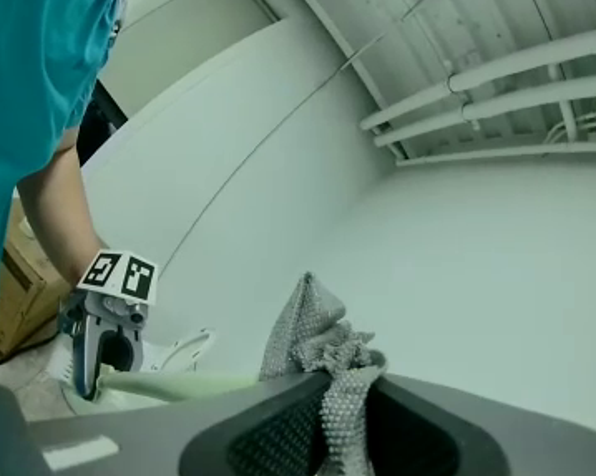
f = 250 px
Operator: checking depth order, the cloth at (347, 432) or the point at (224, 370) nearer the camera?
Robot: The cloth at (347, 432)
Operator: Pick the farther one: the point at (533, 189) or the point at (482, 417).
Robot: The point at (533, 189)
Operator: Is the point at (163, 211) more than 3 m from where the picture was taken? Yes or no?
Robot: No
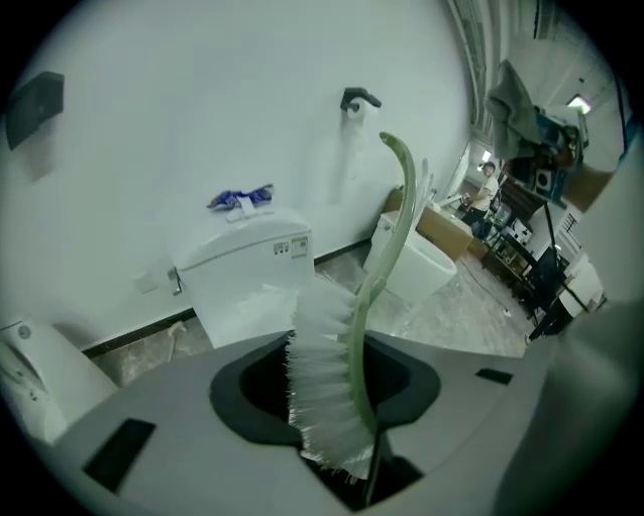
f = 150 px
Operator: checking depth order, the point at (381, 233) or the point at (256, 135) nearer the camera?
Robot: The point at (256, 135)
Operator: Pick the farther one: the point at (238, 170) or the point at (230, 309).
Robot: The point at (238, 170)
Operator: Is the point at (185, 283) more than 0.1 m from where the picture was taken? Yes or no?
Robot: Yes
